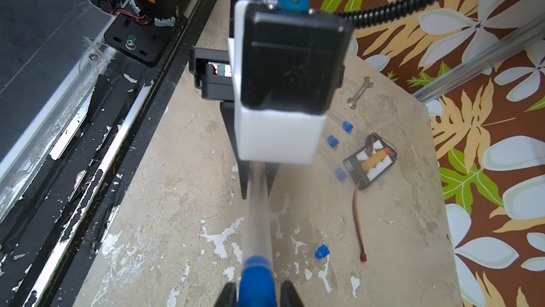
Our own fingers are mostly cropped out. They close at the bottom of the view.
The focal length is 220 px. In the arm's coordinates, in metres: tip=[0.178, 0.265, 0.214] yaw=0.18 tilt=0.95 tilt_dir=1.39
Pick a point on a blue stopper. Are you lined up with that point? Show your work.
Blue stopper: at (321, 253)
Where the gripper would land, going straight down: (259, 294)
Error right in the image ≈ 0.206 m
Error up in the image ≈ 0.034 m
Image right, in the arm's axes = (cos(yaw), sin(yaw)) = (cos(0.18), sin(0.18)) = (0.984, 0.179)
Image up, in the arm's axes = (-sin(yaw), cos(yaw)) = (-0.179, 0.984)
Move = error right × image right + error up × image up = 0.206 × (0.984, 0.179) + 0.034 × (-0.179, 0.984) = (0.197, 0.070) m
Target = tip + move = (0.178, 0.265) + (0.197, 0.070) = (0.375, 0.335) m
Length of the move = √(0.197² + 0.070²) = 0.209 m
Lined up (within 0.02 m)? 0.209 ≥ 0.02, so no
